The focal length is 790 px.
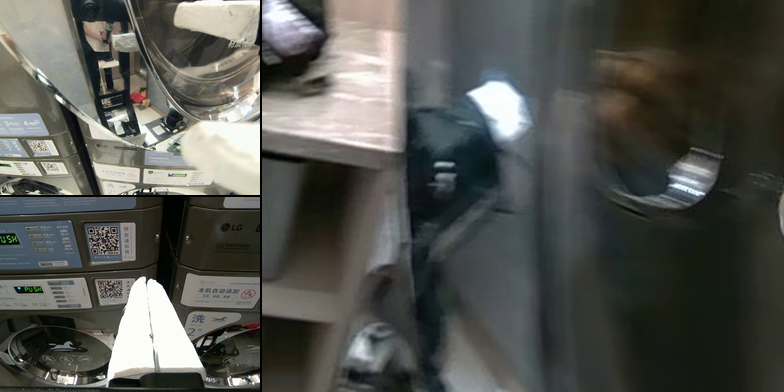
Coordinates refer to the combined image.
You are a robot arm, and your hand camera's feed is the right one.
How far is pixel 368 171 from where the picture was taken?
1460 mm

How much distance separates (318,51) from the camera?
126.8 centimetres

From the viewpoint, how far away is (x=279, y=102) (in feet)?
4.20

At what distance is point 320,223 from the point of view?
5.686 ft

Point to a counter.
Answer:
[272,102]

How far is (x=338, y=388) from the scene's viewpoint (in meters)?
1.34

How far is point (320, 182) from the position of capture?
170.9 cm

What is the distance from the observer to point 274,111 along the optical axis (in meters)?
1.25
